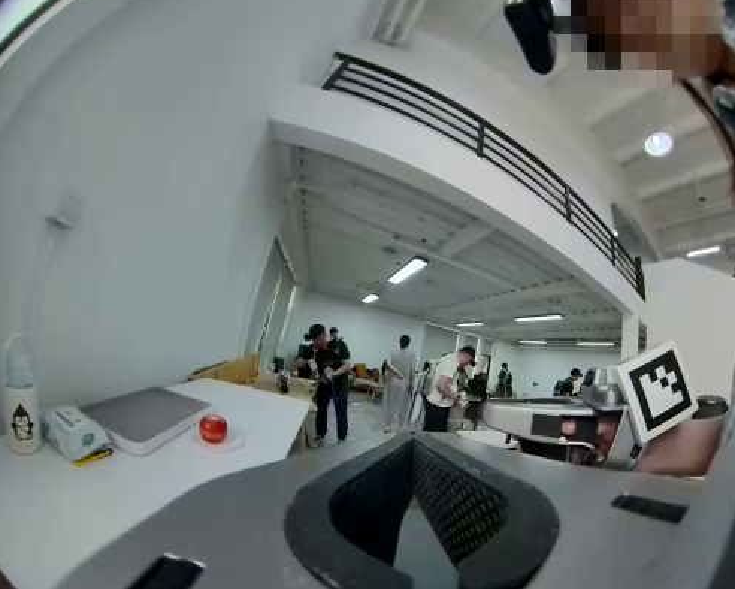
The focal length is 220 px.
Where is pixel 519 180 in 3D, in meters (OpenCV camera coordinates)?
(1.628, -1.349, 2.071)

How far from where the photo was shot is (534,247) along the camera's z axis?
1.92 metres

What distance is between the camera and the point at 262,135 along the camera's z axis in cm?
136.5

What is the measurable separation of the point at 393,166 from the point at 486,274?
226.1 centimetres

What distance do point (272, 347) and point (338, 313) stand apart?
5.601 ft

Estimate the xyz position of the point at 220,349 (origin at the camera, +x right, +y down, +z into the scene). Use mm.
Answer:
(-1205, 406, 1679)

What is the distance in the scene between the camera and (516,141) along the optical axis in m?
2.13

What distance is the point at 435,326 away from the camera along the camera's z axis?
15.860 ft

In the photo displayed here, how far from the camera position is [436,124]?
1.90 m

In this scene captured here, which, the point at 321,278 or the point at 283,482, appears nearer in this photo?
the point at 283,482

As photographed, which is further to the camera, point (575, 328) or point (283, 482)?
point (575, 328)

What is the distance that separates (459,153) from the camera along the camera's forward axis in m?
1.65

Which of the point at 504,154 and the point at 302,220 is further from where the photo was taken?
the point at 302,220

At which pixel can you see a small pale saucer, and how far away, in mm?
(226, 444), 504 mm

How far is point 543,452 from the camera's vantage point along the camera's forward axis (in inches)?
5.44

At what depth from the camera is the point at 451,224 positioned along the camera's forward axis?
8.054ft

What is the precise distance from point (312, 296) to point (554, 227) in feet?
16.38

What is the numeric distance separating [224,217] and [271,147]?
70.4cm
